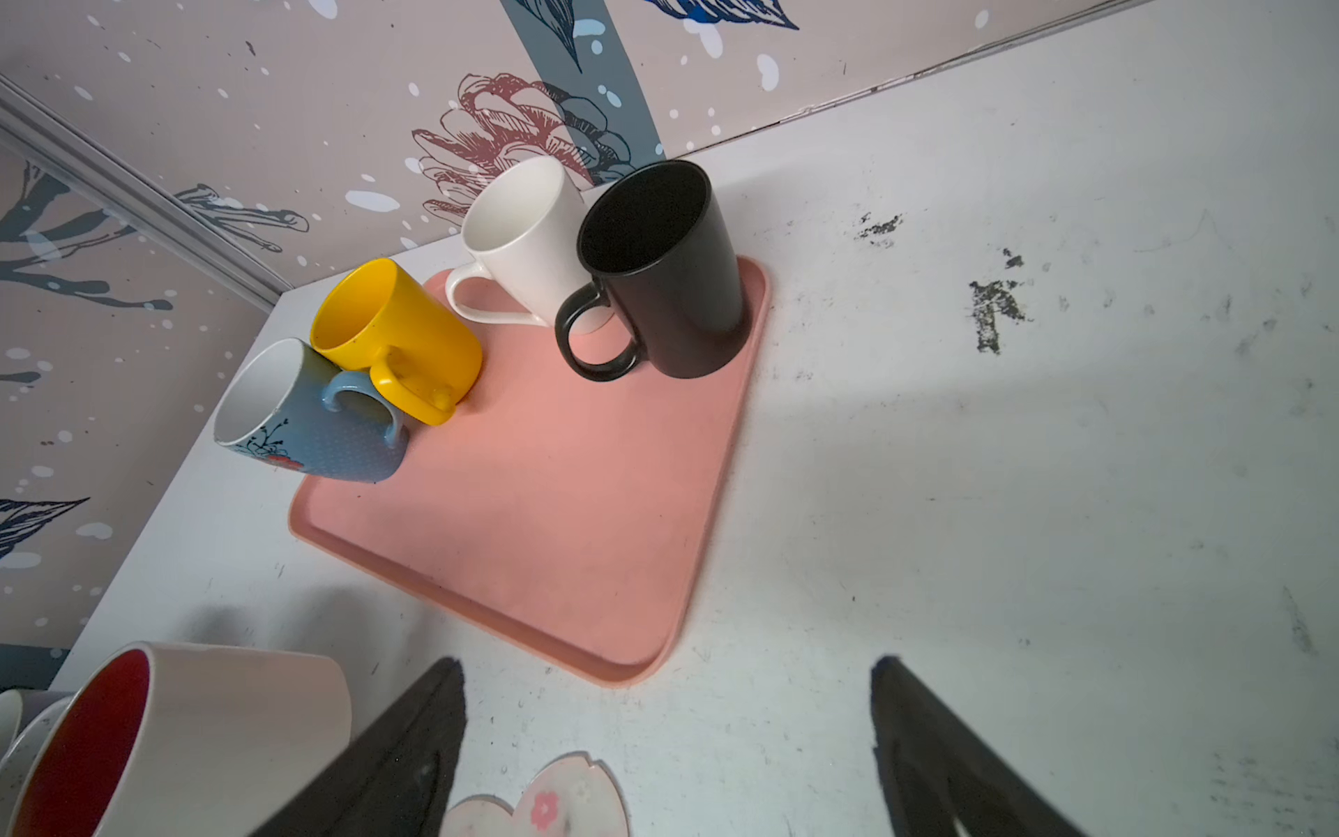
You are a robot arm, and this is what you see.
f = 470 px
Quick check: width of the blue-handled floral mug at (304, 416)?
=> 0.074 m
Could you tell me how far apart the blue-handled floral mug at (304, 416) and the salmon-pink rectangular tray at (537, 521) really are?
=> 0.172 m
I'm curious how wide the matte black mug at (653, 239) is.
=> 0.097 m
